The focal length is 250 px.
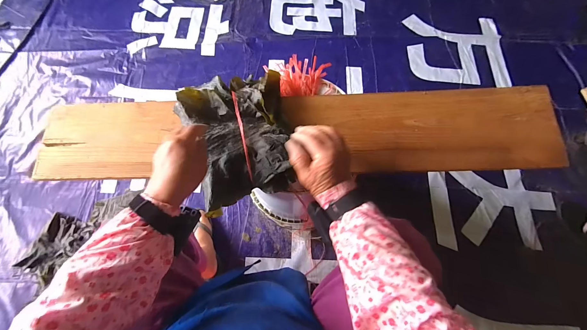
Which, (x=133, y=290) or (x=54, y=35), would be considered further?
(x=54, y=35)

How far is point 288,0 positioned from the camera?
1178 millimetres

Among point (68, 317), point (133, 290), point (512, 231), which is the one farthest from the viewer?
point (512, 231)

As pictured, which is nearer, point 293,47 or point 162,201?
point 162,201

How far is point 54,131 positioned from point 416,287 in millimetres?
647

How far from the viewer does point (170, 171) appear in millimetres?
325

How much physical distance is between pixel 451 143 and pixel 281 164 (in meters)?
0.322

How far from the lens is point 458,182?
2.880ft

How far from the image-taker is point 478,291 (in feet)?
2.830

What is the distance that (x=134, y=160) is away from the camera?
18.09 inches

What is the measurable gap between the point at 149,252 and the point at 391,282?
0.956 feet

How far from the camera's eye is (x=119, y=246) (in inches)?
10.96

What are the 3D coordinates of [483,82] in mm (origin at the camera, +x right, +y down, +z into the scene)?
(794, -344, 1030)

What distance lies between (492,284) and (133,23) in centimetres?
183.6

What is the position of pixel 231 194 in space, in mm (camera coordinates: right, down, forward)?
(-106, 50, 423)

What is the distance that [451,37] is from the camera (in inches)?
43.13

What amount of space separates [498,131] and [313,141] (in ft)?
1.216

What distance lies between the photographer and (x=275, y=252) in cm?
80.7

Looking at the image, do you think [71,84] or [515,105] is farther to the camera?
[71,84]

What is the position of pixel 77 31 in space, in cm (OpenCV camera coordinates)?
(-97.1, -60.0, 111.1)

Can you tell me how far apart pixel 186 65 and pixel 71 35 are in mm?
559

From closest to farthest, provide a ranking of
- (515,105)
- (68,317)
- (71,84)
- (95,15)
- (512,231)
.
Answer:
(68,317)
(515,105)
(512,231)
(71,84)
(95,15)

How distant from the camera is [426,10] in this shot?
3.792 ft
